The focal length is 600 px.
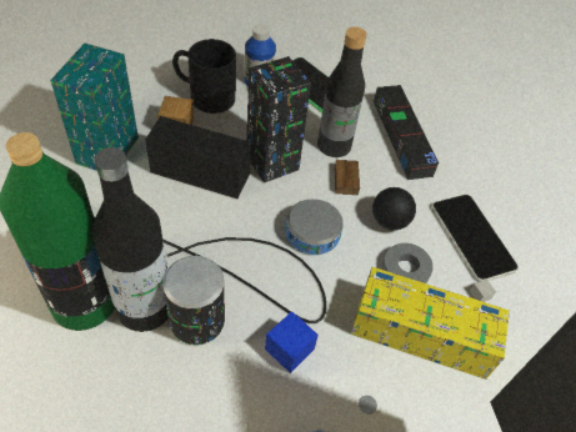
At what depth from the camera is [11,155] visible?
0.568 m

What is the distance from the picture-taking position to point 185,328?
2.482 ft

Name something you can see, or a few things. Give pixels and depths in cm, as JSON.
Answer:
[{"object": "bottle", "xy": [129, 246], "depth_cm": 65.0}, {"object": "box", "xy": [276, 117], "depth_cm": 86.4}, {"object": "can", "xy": [314, 226], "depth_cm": 88.4}]

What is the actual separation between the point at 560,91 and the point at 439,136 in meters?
0.299

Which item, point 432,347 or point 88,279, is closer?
point 88,279

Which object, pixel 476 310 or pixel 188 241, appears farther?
pixel 188 241

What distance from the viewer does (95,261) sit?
0.712 metres

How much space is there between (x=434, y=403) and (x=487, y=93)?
63.9 centimetres

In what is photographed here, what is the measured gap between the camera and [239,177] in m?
0.912

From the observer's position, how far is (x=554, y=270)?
912 millimetres

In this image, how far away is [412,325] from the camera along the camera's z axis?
0.761m

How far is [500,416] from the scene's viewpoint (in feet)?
2.020

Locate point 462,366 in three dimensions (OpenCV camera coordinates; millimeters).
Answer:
(229, 197, 791)

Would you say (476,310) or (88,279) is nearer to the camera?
(88,279)

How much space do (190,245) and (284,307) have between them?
17.0cm

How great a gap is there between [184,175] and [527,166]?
588mm

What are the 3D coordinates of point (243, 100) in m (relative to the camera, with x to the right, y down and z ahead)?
(-0.082, -0.210, 1.086)

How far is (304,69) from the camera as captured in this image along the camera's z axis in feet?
3.737
